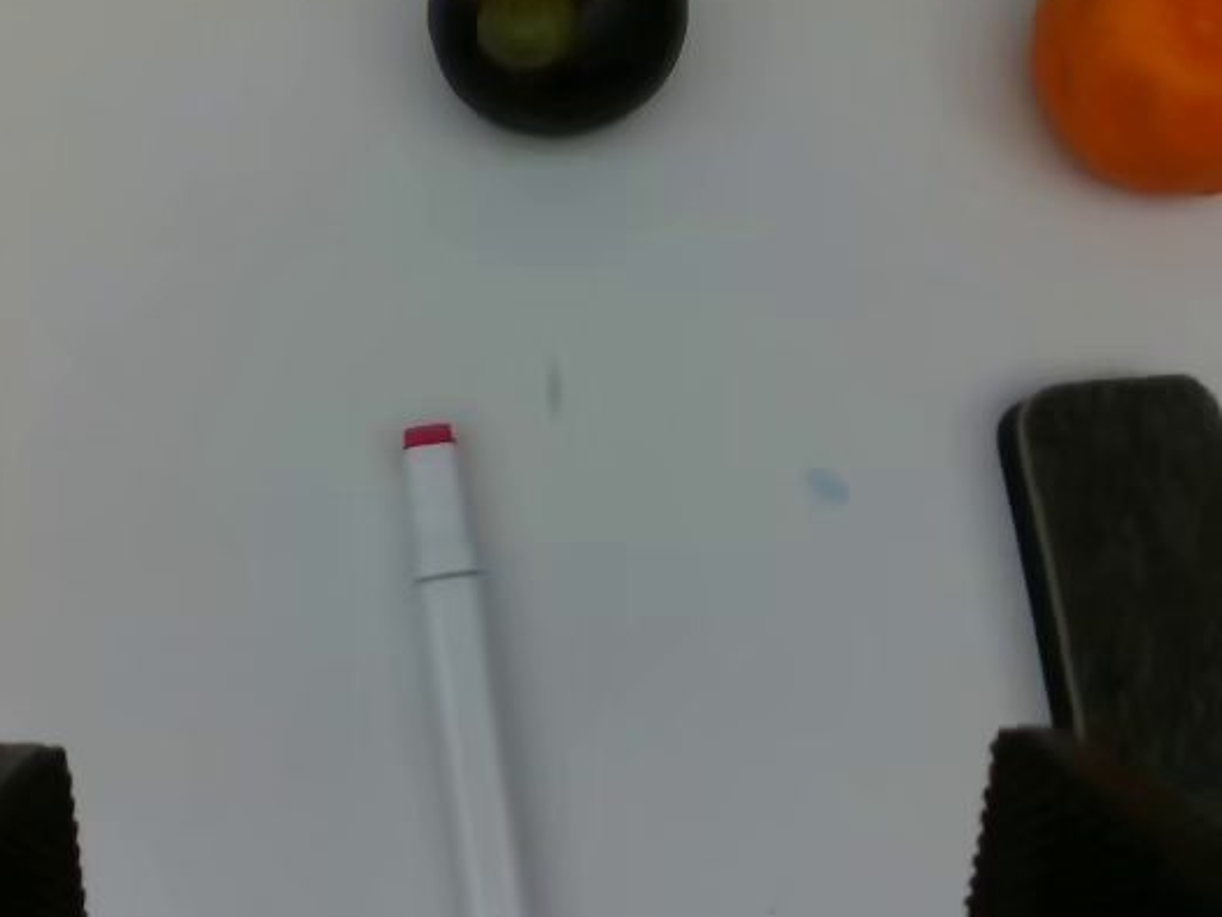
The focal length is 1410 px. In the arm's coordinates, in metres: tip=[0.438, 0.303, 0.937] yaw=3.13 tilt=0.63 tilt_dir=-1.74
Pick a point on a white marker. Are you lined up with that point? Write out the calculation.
White marker: pixel (448, 583)
Spot straight below the gripper: (410, 764)
Offset right in the picture ≈ 0.009 m
Offset up in the picture ≈ 0.037 m
Picture right, in the arm's axes = (cos(yaw), sin(yaw)) = (cos(3.13), sin(3.13)) = (-1.000, 0.012)
Picture up, in the arm's axes = (-sin(yaw), cos(yaw)) = (-0.012, -1.000)
Move = offset right · picture right + offset up · picture up = 0.009 · (-1.000, 0.012) + 0.037 · (-0.012, -1.000) = (-0.009, -0.037) m
New position = tip + move = (0.438, 0.303) + (-0.009, -0.037) = (0.429, 0.266) m
Length of the move = √((-0.009)² + (-0.037)²) = 0.038 m
Lined up (within 0.02 m)? 0.038 ≥ 0.02, so no
